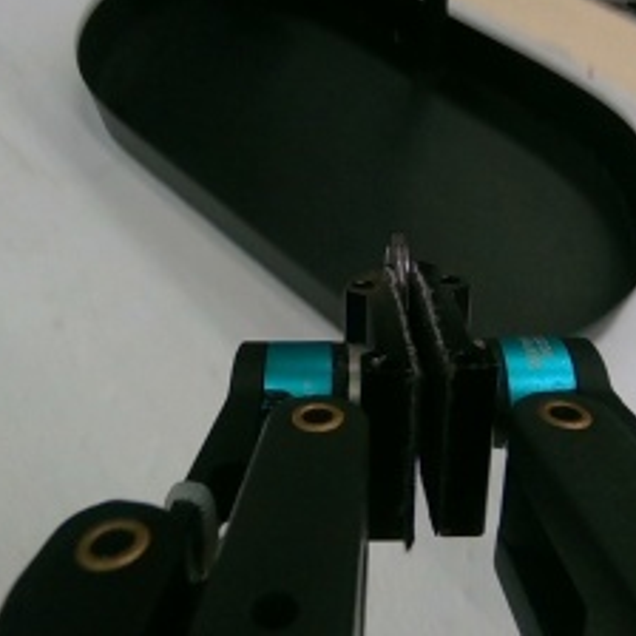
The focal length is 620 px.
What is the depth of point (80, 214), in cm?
28.2
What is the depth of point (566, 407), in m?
0.072
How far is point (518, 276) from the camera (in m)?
0.261
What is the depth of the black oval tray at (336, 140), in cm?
30.4
